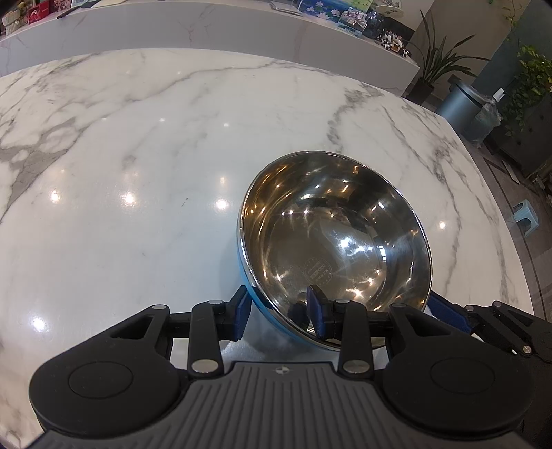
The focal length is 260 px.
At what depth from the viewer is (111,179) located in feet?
0.62

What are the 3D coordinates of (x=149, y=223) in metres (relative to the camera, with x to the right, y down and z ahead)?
(-0.103, -0.005, 0.184)

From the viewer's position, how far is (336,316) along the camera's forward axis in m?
0.09

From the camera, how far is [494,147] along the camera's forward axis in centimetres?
174.5

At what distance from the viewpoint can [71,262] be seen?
5.81 inches

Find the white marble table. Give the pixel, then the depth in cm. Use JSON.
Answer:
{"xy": [138, 172], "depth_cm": 20.1}

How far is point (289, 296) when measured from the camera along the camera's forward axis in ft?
0.51

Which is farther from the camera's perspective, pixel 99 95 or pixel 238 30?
pixel 238 30

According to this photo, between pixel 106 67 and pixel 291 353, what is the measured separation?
0.44 meters

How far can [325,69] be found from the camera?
3.992 ft

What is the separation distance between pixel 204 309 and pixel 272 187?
0.09 metres

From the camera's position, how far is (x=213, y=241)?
0.19 metres

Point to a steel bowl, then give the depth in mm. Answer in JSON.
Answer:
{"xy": [335, 235], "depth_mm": 177}

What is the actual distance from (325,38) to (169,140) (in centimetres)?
126.5

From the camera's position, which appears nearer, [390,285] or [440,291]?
[390,285]

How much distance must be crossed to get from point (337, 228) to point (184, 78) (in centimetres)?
28.5

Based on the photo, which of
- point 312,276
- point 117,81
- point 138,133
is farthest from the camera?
point 117,81

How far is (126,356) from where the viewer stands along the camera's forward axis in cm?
5.7

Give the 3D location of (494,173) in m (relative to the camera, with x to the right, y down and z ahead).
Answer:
(1.776, -0.471, 1.553)
